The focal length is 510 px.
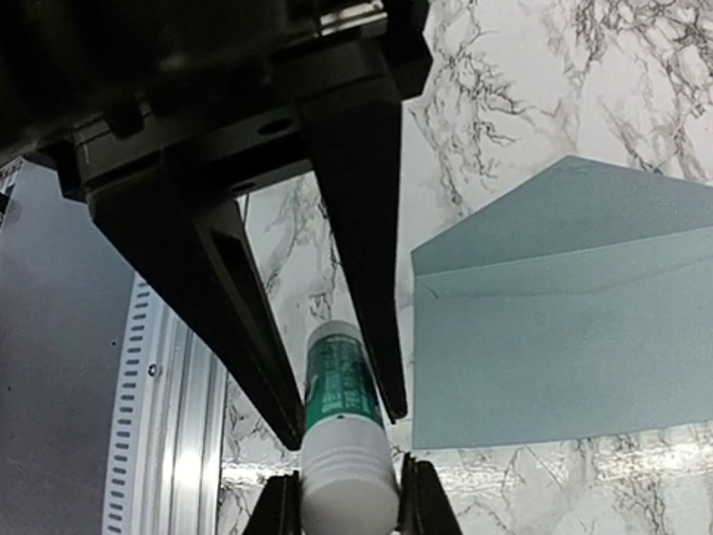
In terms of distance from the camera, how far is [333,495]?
85 millimetres

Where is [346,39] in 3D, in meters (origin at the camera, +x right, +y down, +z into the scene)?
(-0.002, -0.050, 0.104)

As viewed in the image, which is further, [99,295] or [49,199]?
[49,199]

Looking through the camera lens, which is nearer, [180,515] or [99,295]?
[180,515]

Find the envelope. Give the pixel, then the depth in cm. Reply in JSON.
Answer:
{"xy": [591, 317], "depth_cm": 27.3}

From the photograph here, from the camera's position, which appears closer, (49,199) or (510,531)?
(510,531)

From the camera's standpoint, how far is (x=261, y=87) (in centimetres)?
10.1

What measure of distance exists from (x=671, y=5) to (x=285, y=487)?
0.432 meters

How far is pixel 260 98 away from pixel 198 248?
35 mm

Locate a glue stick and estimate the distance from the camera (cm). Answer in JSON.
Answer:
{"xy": [341, 383], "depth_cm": 12.2}

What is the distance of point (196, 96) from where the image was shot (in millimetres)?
100

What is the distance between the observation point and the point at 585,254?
0.287m

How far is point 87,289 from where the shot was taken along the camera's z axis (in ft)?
1.585

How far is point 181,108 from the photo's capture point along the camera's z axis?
3.96 inches

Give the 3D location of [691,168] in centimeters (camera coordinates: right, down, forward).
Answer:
(21.5, -6.0, 27.4)

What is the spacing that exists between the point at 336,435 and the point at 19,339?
1.882 ft

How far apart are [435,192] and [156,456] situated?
0.963 feet

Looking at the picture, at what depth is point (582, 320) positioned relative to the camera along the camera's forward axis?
0.274 meters

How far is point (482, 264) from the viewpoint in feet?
1.027
